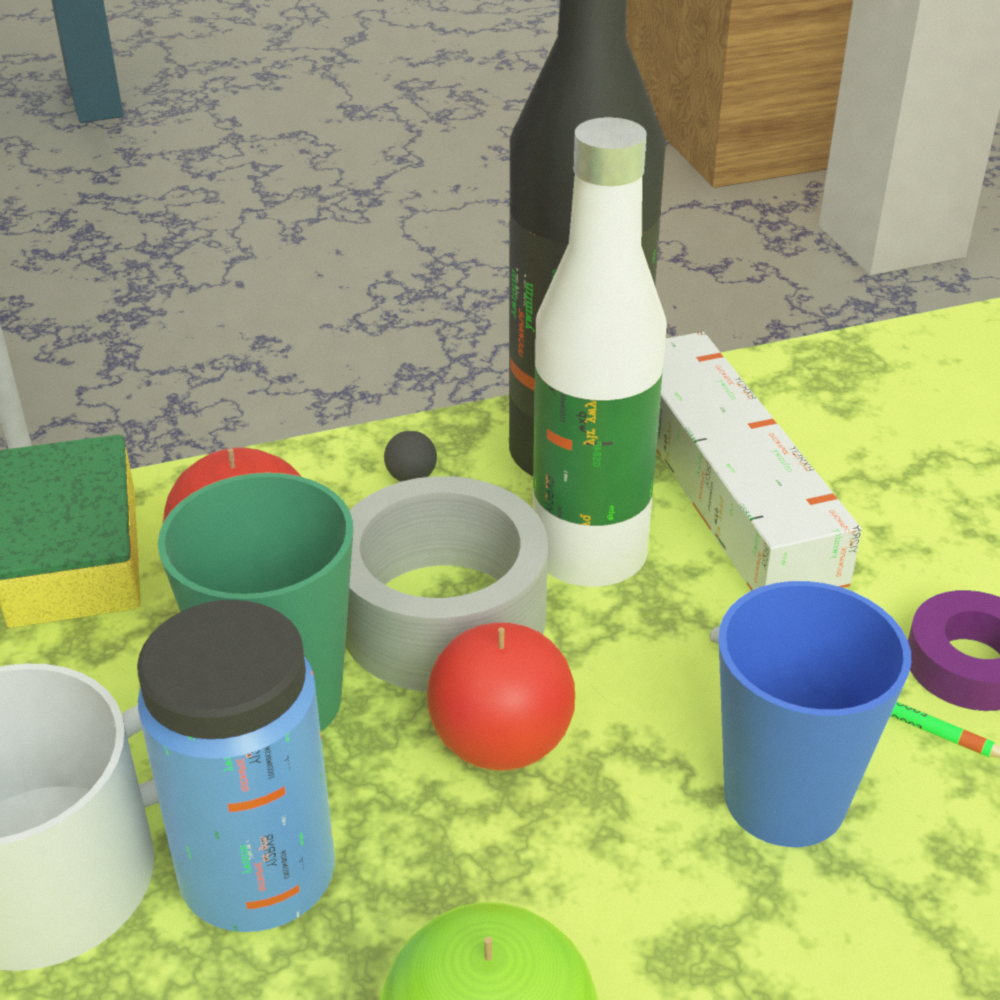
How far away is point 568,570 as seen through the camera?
0.733m

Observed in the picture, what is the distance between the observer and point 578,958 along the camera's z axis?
0.507 metres

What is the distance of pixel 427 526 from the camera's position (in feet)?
2.399

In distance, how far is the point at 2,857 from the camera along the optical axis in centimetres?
52.4

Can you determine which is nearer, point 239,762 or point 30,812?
point 239,762

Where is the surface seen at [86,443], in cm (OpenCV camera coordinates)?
(-21.7, -3.0, 76.7)

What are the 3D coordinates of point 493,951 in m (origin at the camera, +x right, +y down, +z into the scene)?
(-0.002, 0.152, 0.491)

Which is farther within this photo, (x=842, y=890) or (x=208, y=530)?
(x=208, y=530)

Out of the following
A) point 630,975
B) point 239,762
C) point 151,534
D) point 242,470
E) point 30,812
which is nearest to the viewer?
point 239,762

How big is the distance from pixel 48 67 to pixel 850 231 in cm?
184.6

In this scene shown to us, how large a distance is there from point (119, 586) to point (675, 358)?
1.083ft

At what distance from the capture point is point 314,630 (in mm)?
609

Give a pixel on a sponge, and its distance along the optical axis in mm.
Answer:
[67,531], 712 mm

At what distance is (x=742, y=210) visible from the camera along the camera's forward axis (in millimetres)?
2764

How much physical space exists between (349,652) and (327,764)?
6.9cm

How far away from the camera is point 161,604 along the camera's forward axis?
72.7 cm

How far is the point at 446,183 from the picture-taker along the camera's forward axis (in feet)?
9.352

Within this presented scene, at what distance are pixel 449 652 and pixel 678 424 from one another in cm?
22.2
